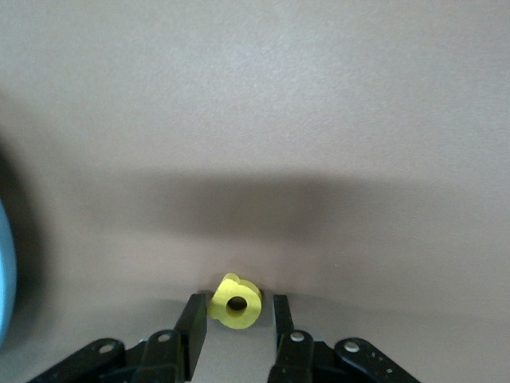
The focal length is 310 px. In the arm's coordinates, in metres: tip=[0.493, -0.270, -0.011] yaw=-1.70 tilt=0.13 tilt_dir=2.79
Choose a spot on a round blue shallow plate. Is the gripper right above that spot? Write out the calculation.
Round blue shallow plate: pixel (8, 257)
Spot straight below the gripper: (238, 311)
Offset right in the picture ≈ -0.095 m
Offset up in the picture ≈ 0.043 m
Picture right, in the arm's axes = (cos(yaw), sin(yaw)) = (cos(-1.70), sin(-1.70)) = (-0.129, -0.992)
Picture up, in the arm's axes = (-sin(yaw), cos(yaw)) = (0.992, -0.129)
Move = offset right × picture right + offset up × picture up = -0.095 × (-0.129, -0.992) + 0.043 × (0.992, -0.129) = (0.055, 0.089) m
New position = tip + move = (0.493, -0.270) + (0.055, 0.089) = (0.548, -0.181) m
Length of the move = √(0.055² + 0.089²) = 0.105 m
Lined up (within 0.02 m)? 0.105 ≥ 0.02, so no
